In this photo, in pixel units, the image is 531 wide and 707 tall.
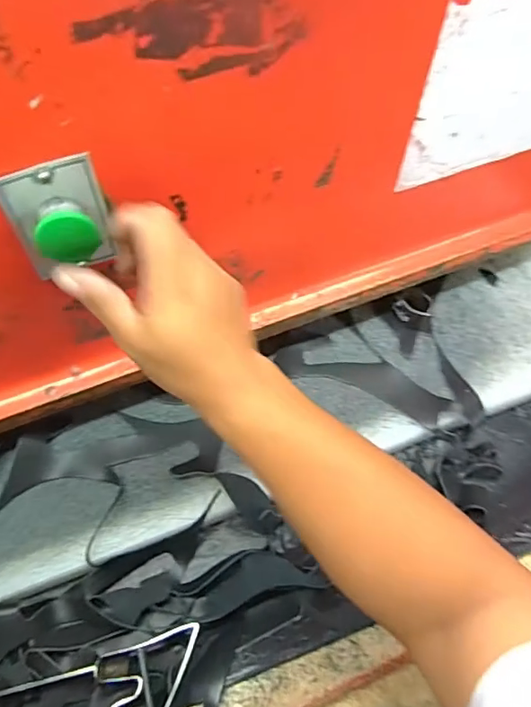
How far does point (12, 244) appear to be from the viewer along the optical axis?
0.356 m

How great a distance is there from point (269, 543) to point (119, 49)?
41.7 centimetres

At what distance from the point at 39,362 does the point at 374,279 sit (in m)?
0.339

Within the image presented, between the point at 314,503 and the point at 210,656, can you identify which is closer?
the point at 314,503

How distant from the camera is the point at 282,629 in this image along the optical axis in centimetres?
45.7

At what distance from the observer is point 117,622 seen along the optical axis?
0.447 m

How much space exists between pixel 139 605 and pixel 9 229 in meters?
0.337

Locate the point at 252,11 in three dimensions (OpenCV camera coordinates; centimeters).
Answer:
(-0.7, -18.5, 30.4)

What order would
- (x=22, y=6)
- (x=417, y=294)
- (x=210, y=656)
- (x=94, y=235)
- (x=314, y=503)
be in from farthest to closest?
(x=417, y=294), (x=210, y=656), (x=94, y=235), (x=314, y=503), (x=22, y=6)

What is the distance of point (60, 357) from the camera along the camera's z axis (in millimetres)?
465

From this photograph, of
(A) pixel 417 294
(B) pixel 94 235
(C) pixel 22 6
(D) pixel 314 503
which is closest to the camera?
(C) pixel 22 6

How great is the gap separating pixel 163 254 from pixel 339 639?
377 millimetres

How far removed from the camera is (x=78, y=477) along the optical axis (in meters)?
0.504

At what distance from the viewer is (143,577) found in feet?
1.631

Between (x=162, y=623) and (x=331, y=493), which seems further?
(x=162, y=623)

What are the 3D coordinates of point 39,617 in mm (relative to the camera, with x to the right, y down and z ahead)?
(-207, 244, 454)

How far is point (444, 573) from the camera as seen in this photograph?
0.950 ft

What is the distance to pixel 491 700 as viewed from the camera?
243 mm

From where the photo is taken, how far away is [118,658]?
0.428 metres

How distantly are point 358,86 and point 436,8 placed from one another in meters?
0.062

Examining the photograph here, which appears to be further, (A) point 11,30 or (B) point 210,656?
(B) point 210,656

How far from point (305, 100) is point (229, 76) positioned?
61 millimetres

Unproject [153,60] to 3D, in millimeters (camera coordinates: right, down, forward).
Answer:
(-62, -159, 303)
